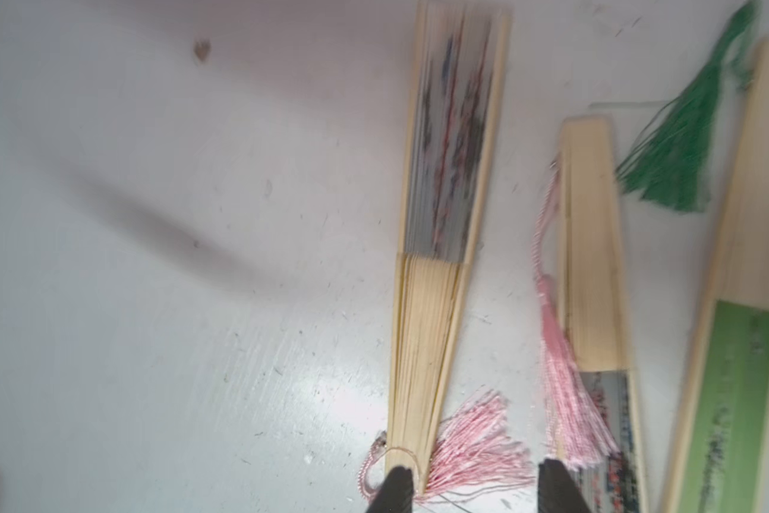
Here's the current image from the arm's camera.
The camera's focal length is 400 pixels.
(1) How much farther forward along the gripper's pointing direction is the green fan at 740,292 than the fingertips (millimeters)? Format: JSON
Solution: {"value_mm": 86}
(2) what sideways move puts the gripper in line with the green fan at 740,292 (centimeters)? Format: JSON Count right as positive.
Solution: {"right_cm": 12.8}
